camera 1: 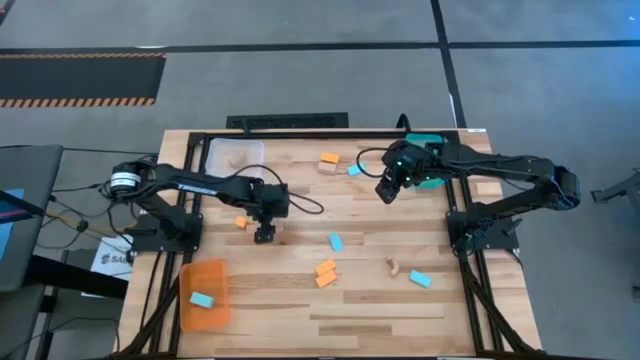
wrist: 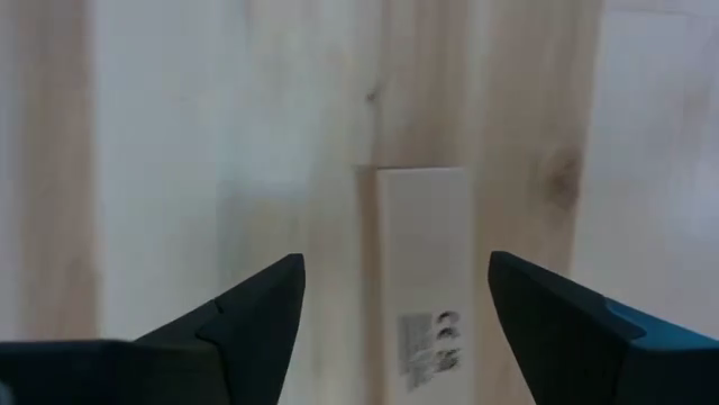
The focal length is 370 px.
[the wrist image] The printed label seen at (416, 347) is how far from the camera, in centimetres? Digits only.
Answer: 12.6
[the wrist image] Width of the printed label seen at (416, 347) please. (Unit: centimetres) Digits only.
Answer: 2.1
